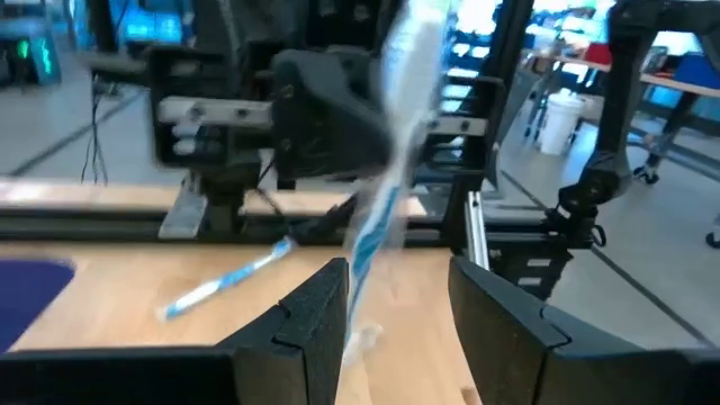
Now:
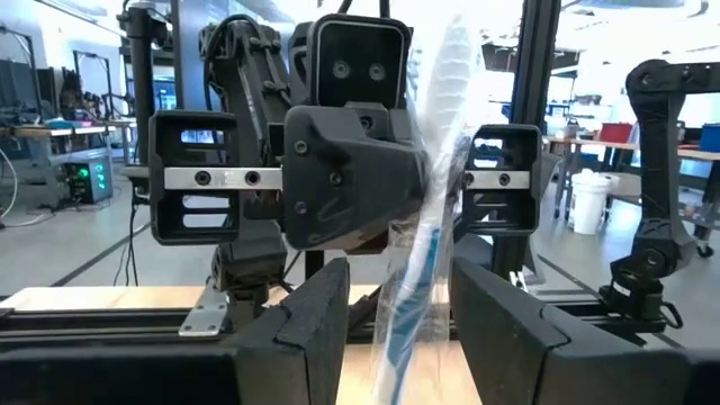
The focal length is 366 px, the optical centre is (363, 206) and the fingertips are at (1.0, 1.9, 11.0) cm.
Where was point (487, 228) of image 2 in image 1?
[447, 170]
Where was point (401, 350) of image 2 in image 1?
[362, 267]
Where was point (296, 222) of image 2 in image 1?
[283, 157]
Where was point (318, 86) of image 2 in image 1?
[306, 25]
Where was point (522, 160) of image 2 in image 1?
[482, 108]
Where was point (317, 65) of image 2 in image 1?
[306, 3]
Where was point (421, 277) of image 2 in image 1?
[382, 219]
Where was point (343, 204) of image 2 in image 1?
[324, 145]
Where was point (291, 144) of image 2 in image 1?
[279, 88]
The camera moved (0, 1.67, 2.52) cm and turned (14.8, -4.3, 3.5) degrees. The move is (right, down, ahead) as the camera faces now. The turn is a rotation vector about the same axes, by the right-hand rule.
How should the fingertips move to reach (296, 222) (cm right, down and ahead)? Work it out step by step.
Same point in image 1: (283, 157)
Lens distortion: small
Corrected for the turn = (283, 157) rotated by (-14.8, 4.3, -3.5) degrees = (312, 256)
Parallax in y = 256 - 222 = 34 px
Pixels from centre = 256 - 206 = 50 px
Depth = (focal length * move down - pixels from centre * move ahead) / parallax = (366 * 1.67 - 50 * 2.52) / 34 = (611.22 - 126) / 34 = 485.22 / 34 = 14.3 cm
Right of the camera = (x - centre x) * depth / focal length = (296 - 363) * 14.3 / 366 = -2.6 cm
Down from the camera = (y - centre y) * depth / focal length = (222 - 206) * 14.3 / 366 = 0.6 cm
Offset = (right, down, depth) - fingertips = (-2.6, 0.6, 14.3) - (1.0, 1.9, 11.0) = (-3.6, -1.3, 3.3) cm
Between the fingers? no
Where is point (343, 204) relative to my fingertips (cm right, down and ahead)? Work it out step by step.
Same point in image 1: (324, 145)
Lens distortion: small
Corrected for the turn = (324, 145) rotated by (-14.8, 4.3, -3.5) degrees = (351, 242)
Parallax in y = 242 - 204 = 38 px
Pixels from centre = 242 - 206 = 36 px
Depth = (focal length * move down - pixels from centre * move ahead) / parallax = (366 * 1.67 - 36 * 2.52) / 38 = (611.22 - 90.72) / 38 = 520.5 / 38 = 13.7 cm
Right of the camera = (x - centre x) * depth / focal length = (343 - 363) * 13.7 / 366 = -0.7 cm
Down from the camera = (y - centre y) * depth / focal length = (204 - 206) * 13.7 / 366 = -0.1 cm
Offset = (right, down, depth) - fingertips = (-0.7, -0.1, 13.7) - (1.0, 1.9, 11.0) = (-1.7, -2.0, 2.7) cm
Between the fingers? no
